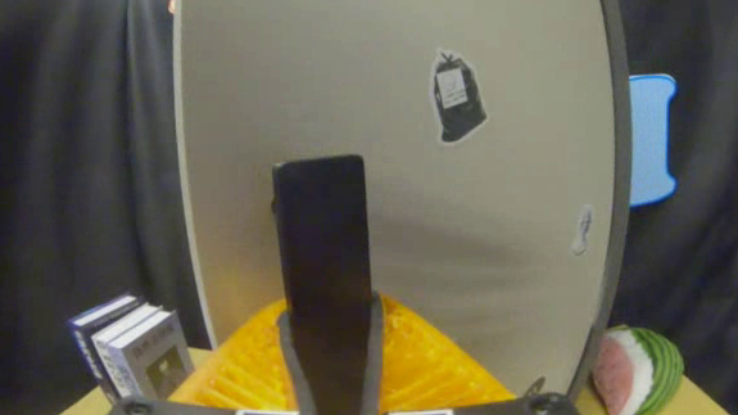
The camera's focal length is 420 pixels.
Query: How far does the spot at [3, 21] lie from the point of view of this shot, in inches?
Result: approx. 19.5 in
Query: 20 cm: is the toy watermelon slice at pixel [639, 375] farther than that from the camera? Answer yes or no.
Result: yes
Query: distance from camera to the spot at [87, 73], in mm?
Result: approx. 766 mm
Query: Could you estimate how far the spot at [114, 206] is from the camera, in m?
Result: approx. 0.891 m
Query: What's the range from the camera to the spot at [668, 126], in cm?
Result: approx. 66.6 cm
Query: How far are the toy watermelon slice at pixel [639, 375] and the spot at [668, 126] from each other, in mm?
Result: approx. 533 mm
